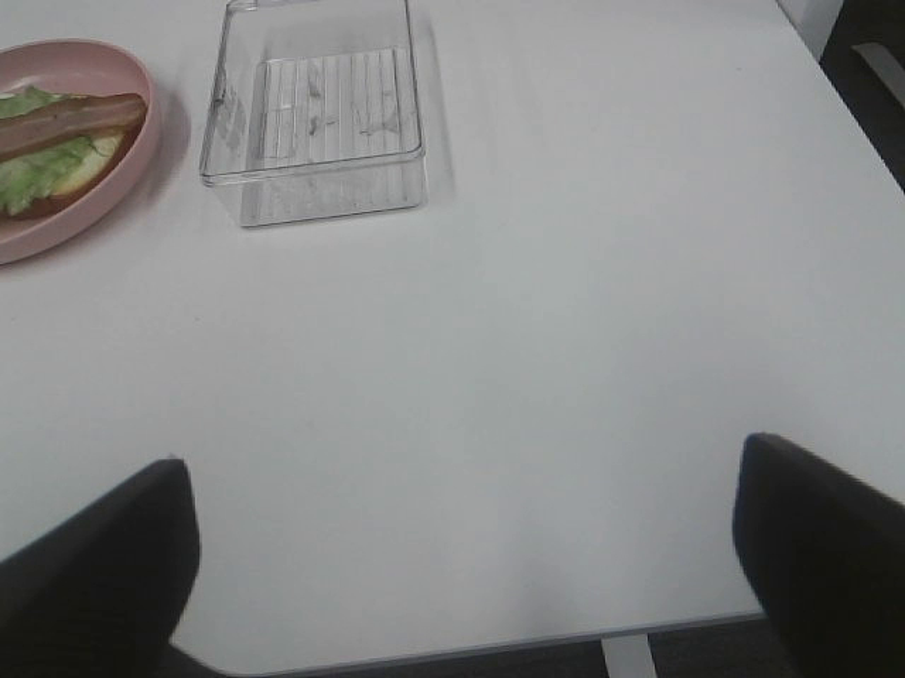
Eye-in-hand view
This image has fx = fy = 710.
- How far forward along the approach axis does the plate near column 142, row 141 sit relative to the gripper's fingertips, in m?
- Approx. 0.369 m.
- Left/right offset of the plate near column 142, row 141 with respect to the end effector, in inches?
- Approximately 7.5 in left.
